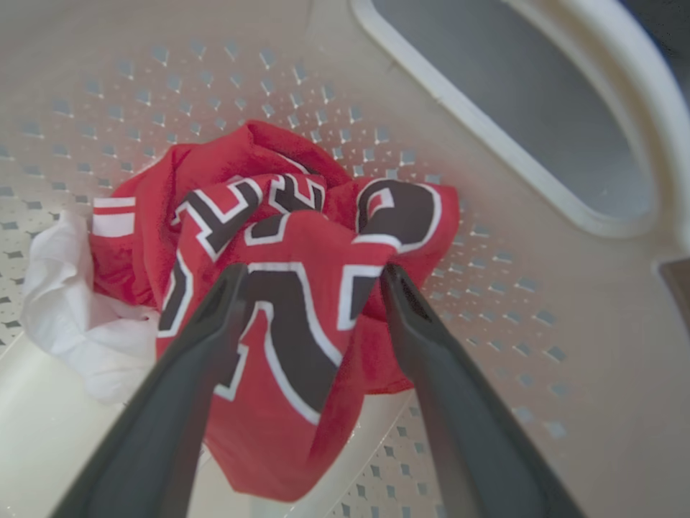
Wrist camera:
> Tell me how far it is between the spot at pixel (405, 446) and the spot at pixel (599, 476). In m, please.
around 0.09 meters
> What depth does the camera see the spot at pixel (543, 49) at (m)?
around 0.28 meters
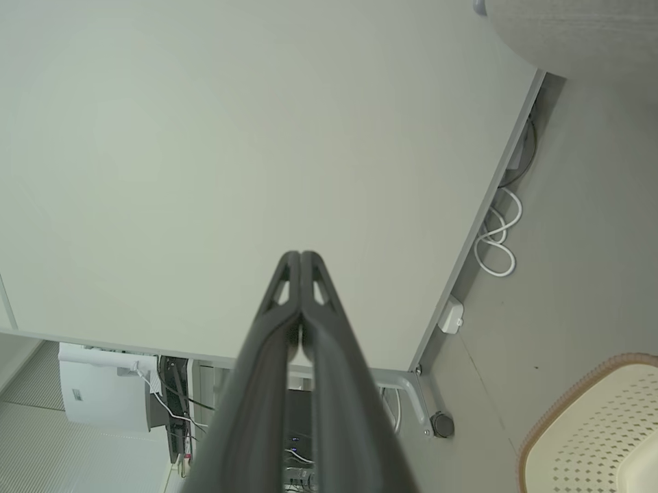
> Tell me how far it is between the spot at pixel (386, 376) and the spot at pixel (451, 26). In m, please.
around 0.91 meters
> What depth does the camera see the spot at pixel (11, 216) at (m)?
around 0.70 meters
